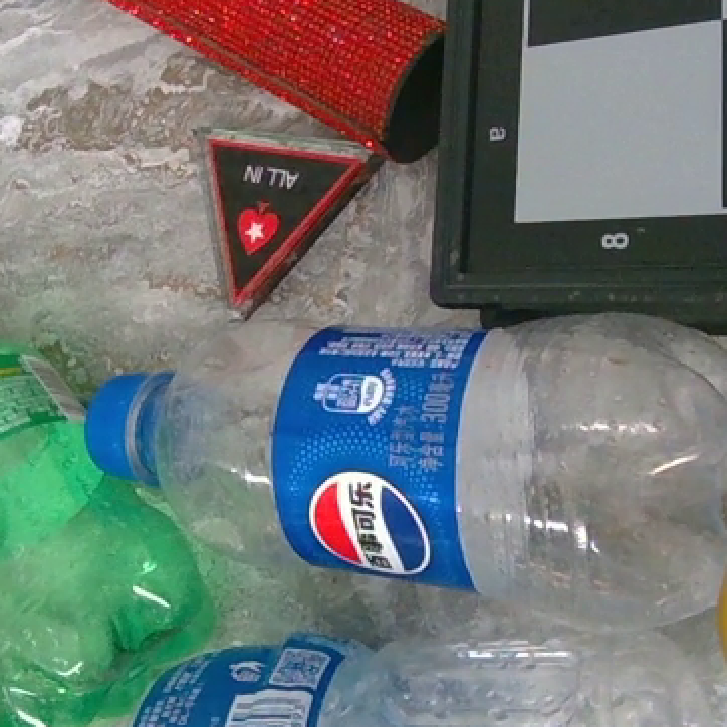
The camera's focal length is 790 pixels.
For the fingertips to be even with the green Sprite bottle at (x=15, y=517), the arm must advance 92 mm.
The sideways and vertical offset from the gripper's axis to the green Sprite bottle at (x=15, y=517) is 83 mm left and 68 mm down.
